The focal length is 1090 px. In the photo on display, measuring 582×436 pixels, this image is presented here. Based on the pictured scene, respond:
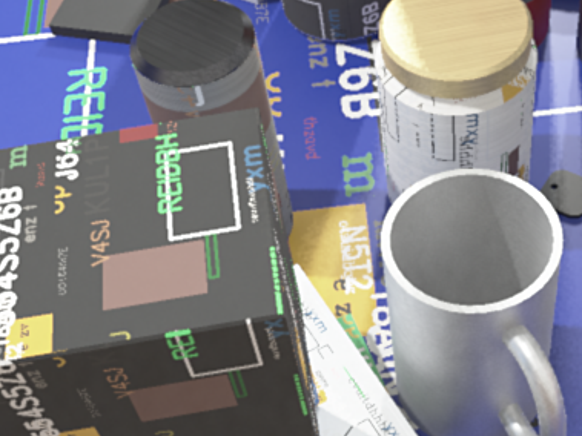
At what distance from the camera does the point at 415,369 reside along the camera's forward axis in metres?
0.439

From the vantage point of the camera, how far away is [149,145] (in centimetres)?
29.7

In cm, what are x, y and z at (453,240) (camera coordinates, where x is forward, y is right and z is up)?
(46.0, 6.9, -0.9)

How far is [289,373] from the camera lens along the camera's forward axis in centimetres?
27.8

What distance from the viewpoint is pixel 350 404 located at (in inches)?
17.68

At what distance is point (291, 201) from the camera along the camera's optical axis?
57.1 centimetres

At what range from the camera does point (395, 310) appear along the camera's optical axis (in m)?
0.421

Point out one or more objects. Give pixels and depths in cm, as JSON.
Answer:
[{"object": "mug", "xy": [473, 347], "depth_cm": 40.6}, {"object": "box", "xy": [13, 343], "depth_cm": 26.3}, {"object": "tile", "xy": [112, 0], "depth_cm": 67.6}, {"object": "jar", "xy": [455, 80], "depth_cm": 45.4}]

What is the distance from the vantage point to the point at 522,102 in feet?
1.567

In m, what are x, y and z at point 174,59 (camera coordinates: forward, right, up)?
(0.451, -0.047, 0.065)

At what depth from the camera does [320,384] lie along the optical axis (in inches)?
17.99
